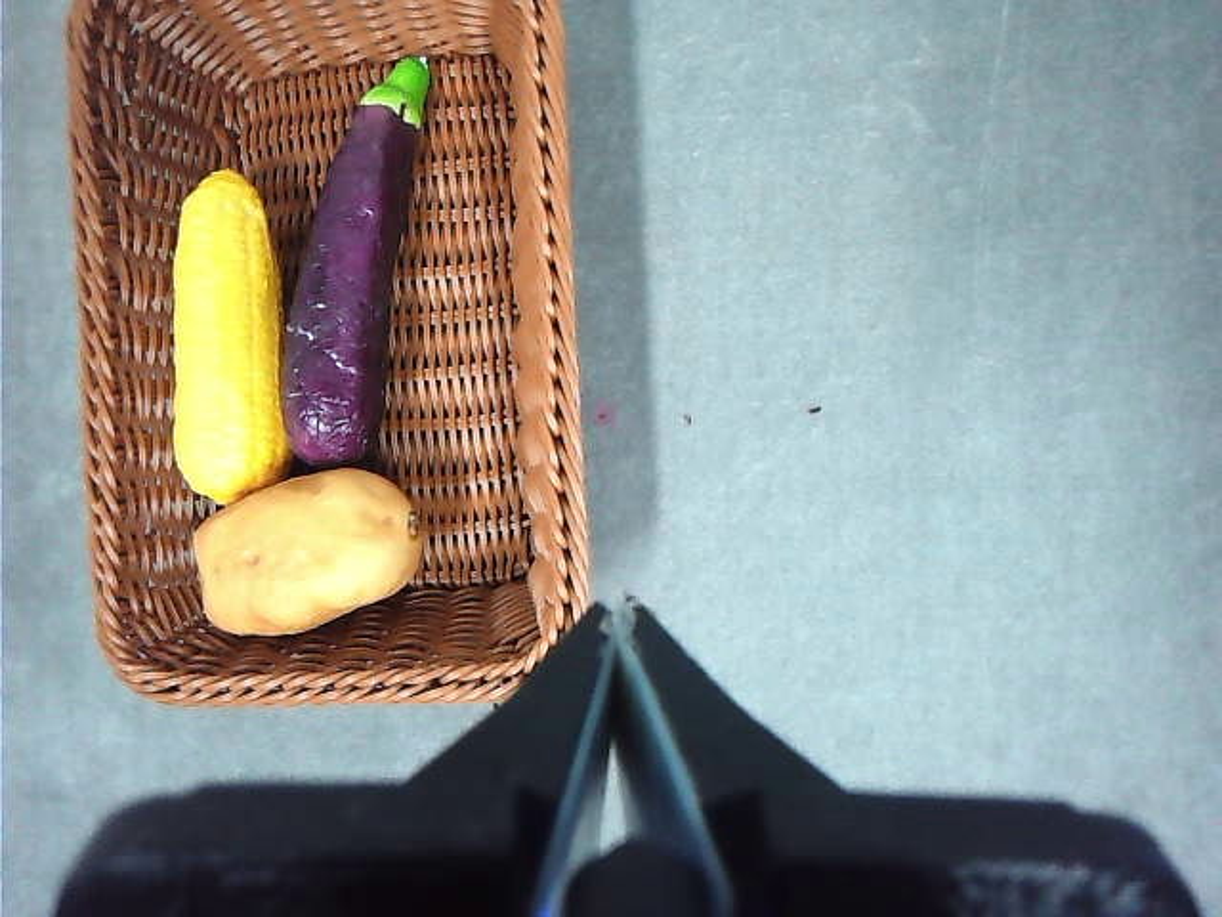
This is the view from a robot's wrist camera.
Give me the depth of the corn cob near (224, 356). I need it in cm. 32.6
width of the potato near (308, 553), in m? 0.056
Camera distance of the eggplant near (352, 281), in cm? 32.8
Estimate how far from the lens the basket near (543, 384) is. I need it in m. 0.300
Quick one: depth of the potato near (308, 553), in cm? 31.6
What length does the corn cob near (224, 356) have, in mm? 129
